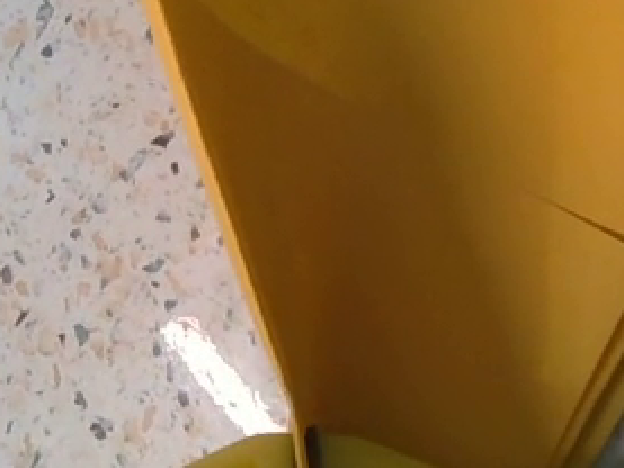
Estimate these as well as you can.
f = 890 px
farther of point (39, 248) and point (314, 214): point (39, 248)
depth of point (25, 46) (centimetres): 13
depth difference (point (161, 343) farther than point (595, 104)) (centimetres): 3
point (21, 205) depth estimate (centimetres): 13
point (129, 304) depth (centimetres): 12
